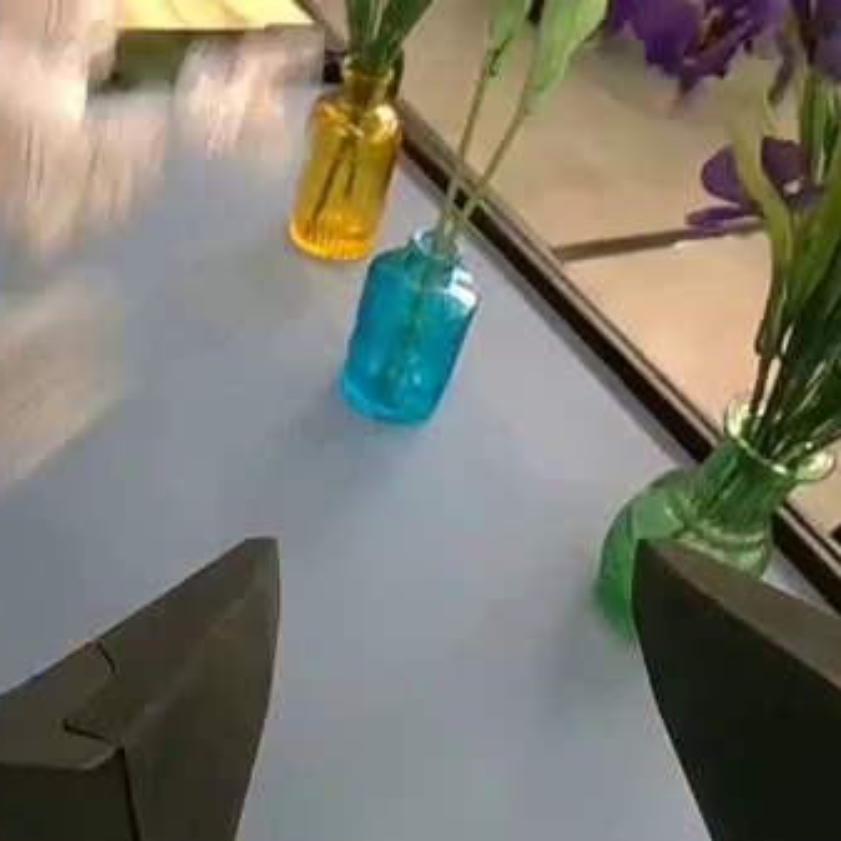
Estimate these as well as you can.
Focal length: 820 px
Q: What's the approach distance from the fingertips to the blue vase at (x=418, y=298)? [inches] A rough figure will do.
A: ~13 inches
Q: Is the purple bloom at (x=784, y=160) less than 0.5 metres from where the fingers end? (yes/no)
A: Yes
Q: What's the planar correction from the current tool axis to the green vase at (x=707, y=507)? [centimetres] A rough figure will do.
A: 13 centimetres to the right, 10 centimetres down
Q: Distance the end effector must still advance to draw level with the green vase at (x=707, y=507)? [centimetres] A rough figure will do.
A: ~24 centimetres
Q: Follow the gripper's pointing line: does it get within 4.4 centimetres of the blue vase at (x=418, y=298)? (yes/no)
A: Yes
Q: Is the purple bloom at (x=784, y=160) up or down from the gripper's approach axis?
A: Up
